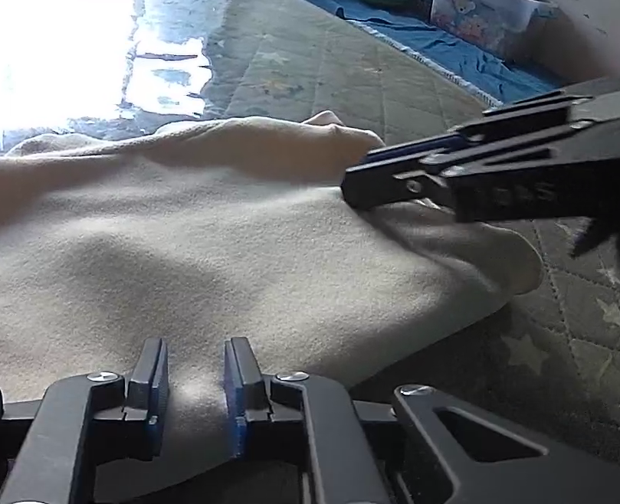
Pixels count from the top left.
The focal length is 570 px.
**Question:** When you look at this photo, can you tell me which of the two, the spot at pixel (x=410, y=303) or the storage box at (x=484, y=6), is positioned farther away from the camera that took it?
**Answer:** the storage box at (x=484, y=6)

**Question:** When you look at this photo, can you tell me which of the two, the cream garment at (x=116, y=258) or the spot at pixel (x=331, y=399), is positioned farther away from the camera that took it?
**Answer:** the cream garment at (x=116, y=258)

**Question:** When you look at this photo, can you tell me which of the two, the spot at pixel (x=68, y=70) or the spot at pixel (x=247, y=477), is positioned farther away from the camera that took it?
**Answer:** the spot at pixel (x=68, y=70)

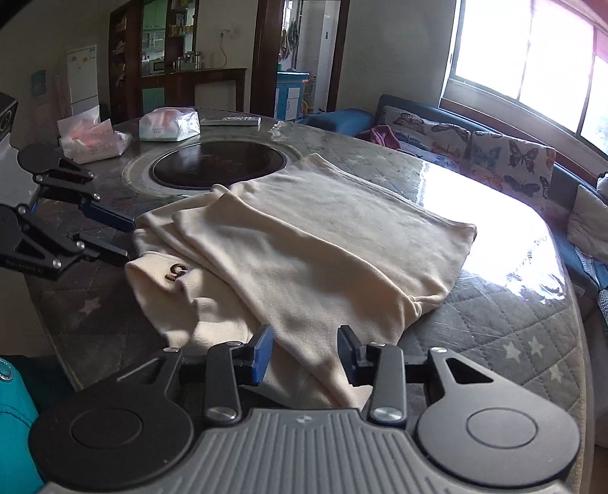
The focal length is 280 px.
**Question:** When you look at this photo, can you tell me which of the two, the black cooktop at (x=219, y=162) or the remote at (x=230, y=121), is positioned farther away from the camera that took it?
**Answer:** the remote

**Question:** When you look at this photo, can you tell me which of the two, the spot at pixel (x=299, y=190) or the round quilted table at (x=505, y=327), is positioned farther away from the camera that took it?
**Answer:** the spot at pixel (x=299, y=190)

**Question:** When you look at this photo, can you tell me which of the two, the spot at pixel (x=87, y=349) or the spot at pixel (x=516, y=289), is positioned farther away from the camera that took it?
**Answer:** the spot at pixel (x=516, y=289)

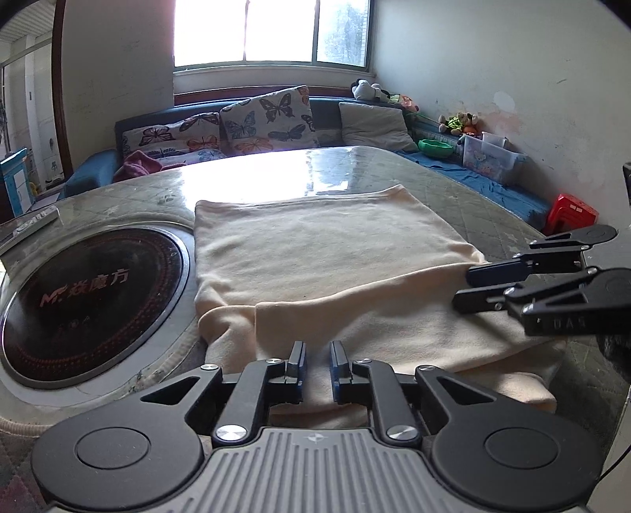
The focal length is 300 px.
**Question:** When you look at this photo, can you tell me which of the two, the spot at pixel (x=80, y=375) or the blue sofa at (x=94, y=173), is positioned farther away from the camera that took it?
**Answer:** the blue sofa at (x=94, y=173)

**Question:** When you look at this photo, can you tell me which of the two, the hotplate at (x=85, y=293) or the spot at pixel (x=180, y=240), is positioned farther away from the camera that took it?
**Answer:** the spot at pixel (x=180, y=240)

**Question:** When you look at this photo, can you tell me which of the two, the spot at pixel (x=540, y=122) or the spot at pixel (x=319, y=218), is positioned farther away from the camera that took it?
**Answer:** the spot at pixel (x=540, y=122)

